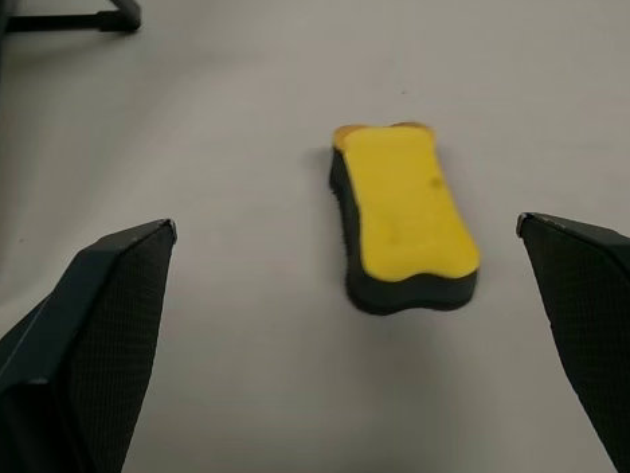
Q: Need depth of the eraser at (405, 218) from the camera. (Unit: cm)
A: 15.9
Q: How wide is the eraser at (405, 218) where the fingers would close on it, in cm?
A: 3.6
